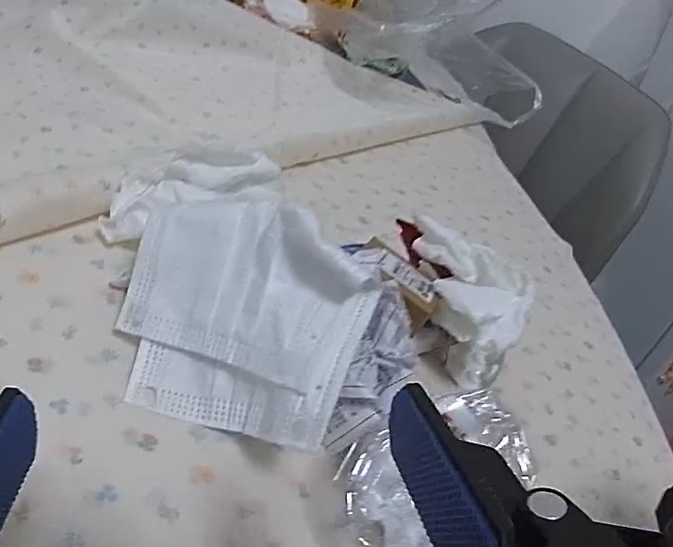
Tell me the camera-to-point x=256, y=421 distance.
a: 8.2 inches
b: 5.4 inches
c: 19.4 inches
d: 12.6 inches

a

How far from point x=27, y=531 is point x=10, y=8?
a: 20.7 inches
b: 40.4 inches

a

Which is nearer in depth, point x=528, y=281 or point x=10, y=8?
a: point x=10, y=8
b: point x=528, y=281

b

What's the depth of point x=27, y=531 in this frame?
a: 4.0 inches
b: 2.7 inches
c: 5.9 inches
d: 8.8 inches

c

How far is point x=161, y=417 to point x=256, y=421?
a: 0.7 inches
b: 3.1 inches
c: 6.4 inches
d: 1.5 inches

d

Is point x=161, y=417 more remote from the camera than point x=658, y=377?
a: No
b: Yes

a

